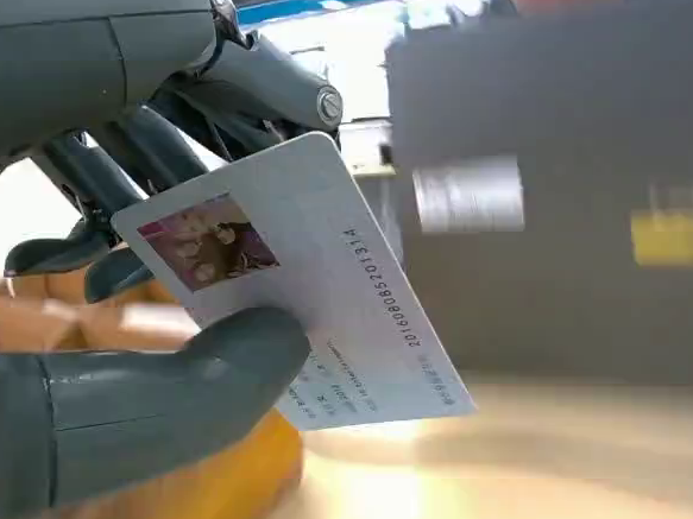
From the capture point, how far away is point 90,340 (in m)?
0.254

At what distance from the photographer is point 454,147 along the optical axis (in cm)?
31.7

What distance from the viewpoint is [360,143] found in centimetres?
273.0

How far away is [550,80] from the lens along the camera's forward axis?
28.7 cm
